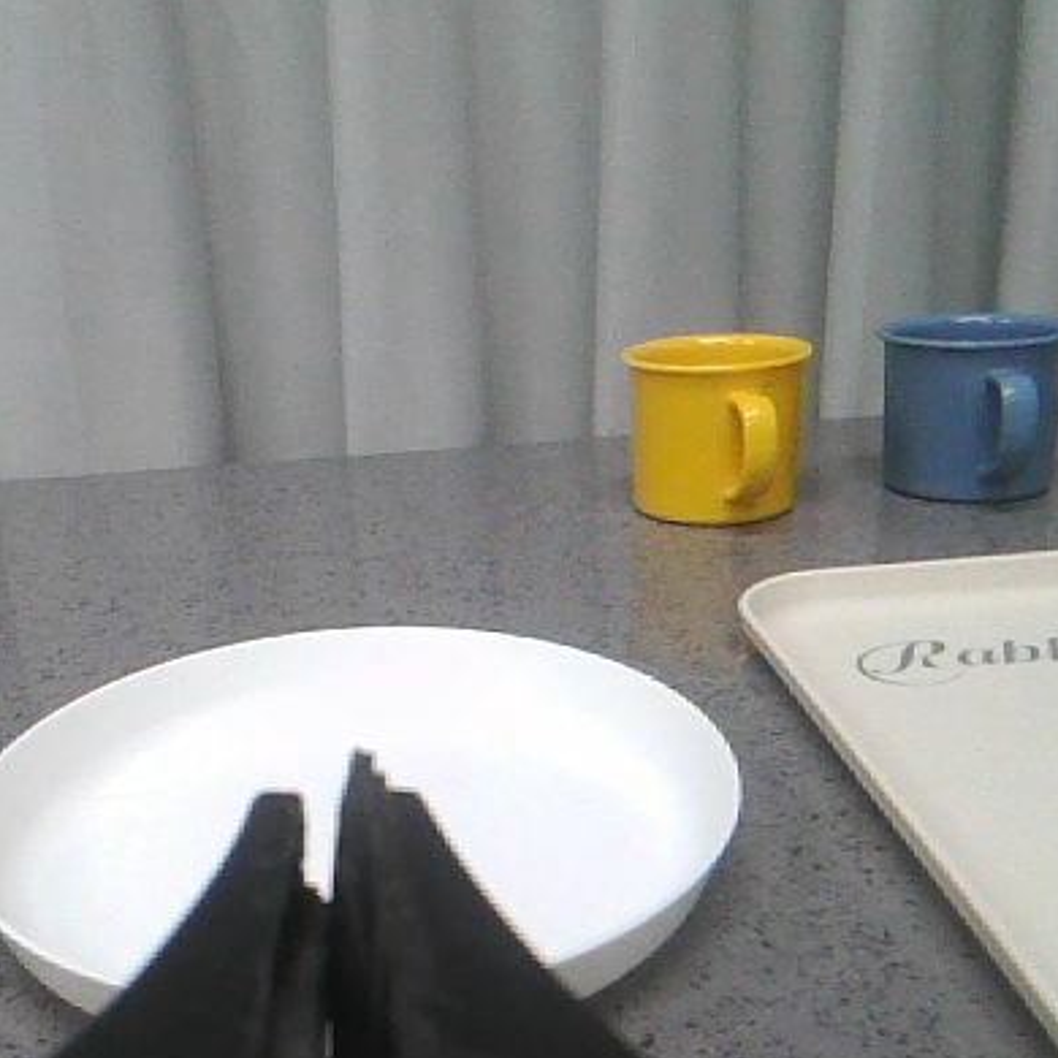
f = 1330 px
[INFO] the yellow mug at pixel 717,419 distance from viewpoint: 53 cm
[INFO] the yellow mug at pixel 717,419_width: 7 cm
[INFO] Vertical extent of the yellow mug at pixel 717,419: 7 cm
